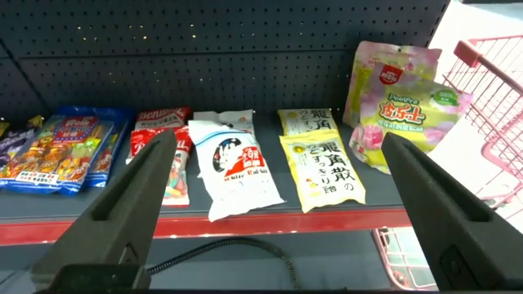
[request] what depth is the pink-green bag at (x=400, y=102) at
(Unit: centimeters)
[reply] The pink-green bag at (x=400, y=102) sits about 45.9 cm away.
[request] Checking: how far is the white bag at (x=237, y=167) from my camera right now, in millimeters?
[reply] Depth: 472 mm.
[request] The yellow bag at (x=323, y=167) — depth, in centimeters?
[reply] 50.5 cm.
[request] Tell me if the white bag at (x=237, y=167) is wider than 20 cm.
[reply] no
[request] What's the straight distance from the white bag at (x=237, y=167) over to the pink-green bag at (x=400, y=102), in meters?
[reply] Straight line: 0.305 m.
